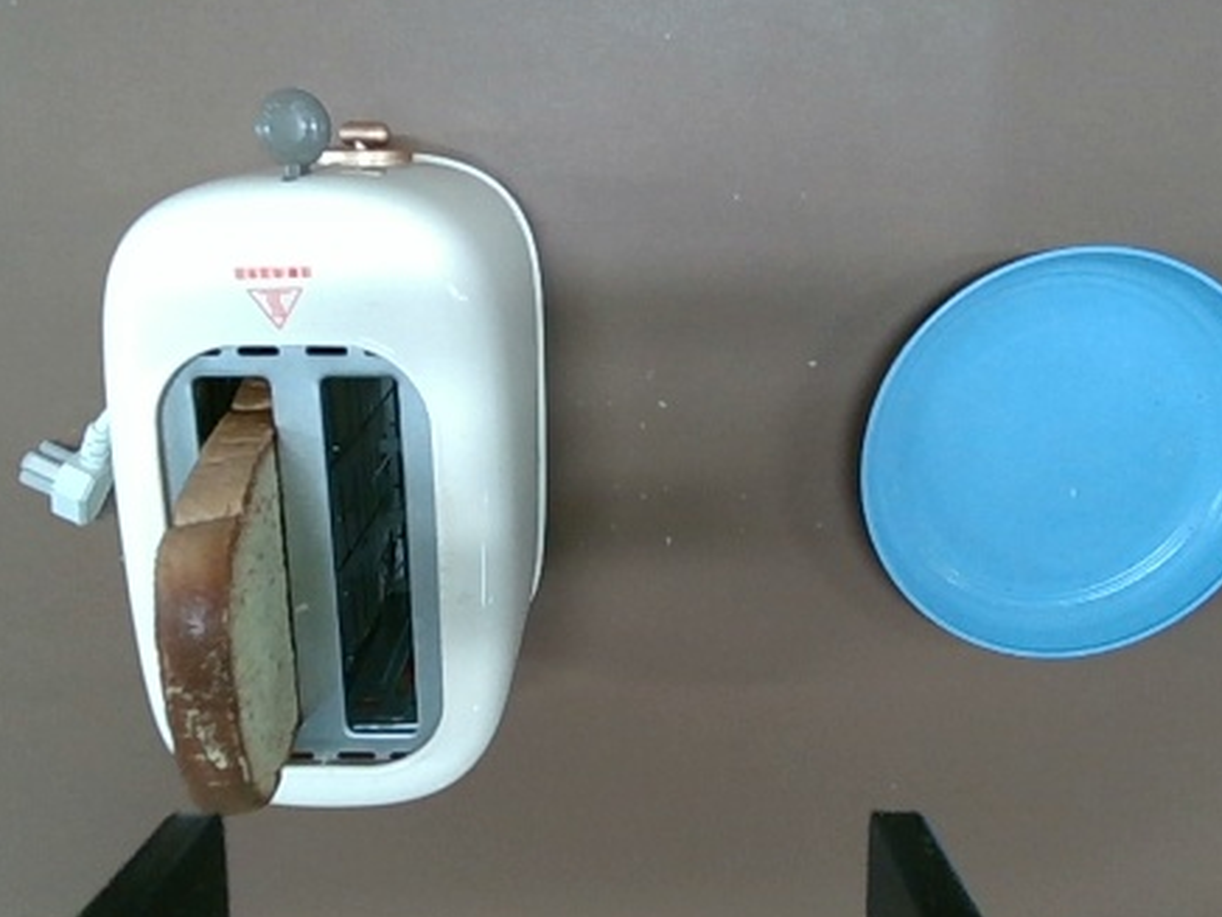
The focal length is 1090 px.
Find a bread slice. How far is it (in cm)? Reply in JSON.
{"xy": [222, 553], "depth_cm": 30.0}
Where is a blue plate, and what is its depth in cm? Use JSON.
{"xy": [1074, 455], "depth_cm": 51.9}
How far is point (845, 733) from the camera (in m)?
0.564
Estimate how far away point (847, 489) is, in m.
0.528
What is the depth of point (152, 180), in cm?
49.0
